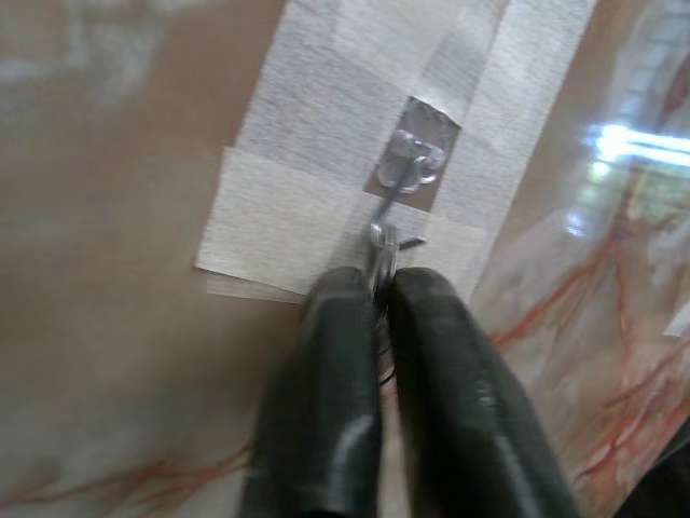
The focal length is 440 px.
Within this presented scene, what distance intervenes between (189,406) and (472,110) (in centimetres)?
10.6

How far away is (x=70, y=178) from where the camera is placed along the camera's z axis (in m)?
0.08

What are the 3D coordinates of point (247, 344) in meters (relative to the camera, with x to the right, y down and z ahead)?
(-0.024, 0.022, 0.108)

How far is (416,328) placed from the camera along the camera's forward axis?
73 millimetres

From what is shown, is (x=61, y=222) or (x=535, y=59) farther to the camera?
(x=535, y=59)

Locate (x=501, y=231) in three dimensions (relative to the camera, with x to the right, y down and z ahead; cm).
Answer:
(5.3, -0.8, 14.5)

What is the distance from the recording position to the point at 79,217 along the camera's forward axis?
0.08 meters

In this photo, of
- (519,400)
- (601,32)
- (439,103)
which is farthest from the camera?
(601,32)

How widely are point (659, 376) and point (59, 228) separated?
1.191 ft

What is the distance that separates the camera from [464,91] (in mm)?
114

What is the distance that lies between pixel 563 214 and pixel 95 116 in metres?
0.15

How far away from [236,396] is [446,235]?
0.247 ft

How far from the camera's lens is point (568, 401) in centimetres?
23.5

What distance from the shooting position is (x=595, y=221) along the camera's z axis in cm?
17.7

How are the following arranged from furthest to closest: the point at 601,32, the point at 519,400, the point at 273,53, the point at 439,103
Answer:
1. the point at 601,32
2. the point at 439,103
3. the point at 273,53
4. the point at 519,400

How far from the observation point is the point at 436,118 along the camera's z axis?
0.11 metres

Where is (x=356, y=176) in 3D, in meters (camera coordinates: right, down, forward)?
(0.003, -0.019, 0.107)

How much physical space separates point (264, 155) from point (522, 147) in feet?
0.28

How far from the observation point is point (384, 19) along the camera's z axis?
9.4 centimetres

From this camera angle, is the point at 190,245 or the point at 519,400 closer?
the point at 519,400

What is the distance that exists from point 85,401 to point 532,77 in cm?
14.1

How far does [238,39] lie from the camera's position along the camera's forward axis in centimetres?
8.2

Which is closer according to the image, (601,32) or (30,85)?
(30,85)
